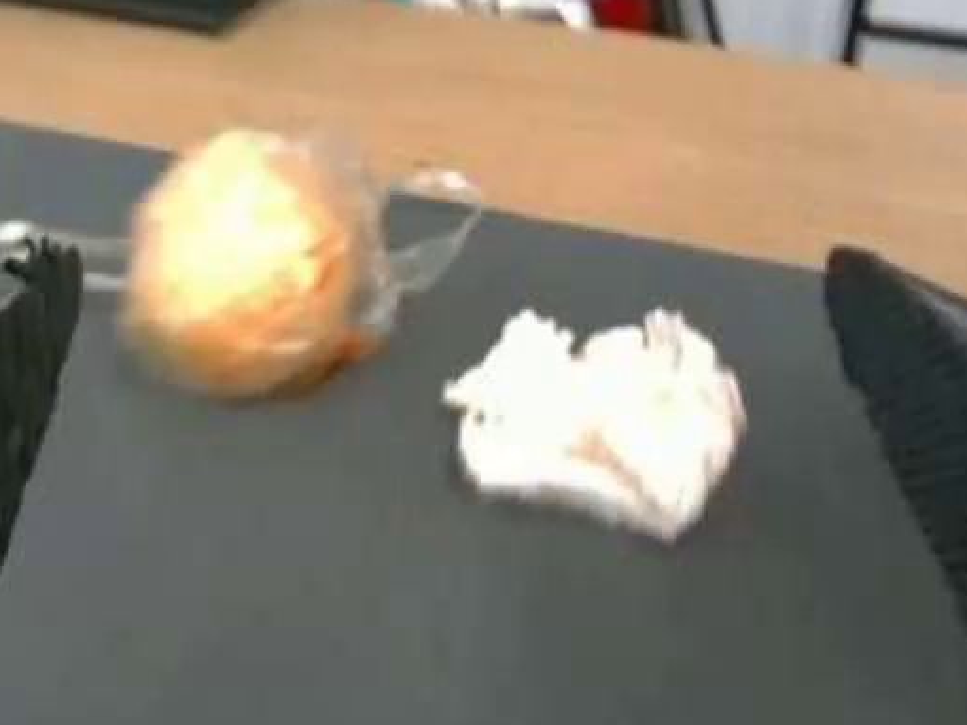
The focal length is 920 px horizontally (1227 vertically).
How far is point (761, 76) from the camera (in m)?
0.561
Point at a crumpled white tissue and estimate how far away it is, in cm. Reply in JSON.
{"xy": [602, 445], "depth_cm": 26.6}
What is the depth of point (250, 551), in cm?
25.6
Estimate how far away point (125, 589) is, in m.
0.245
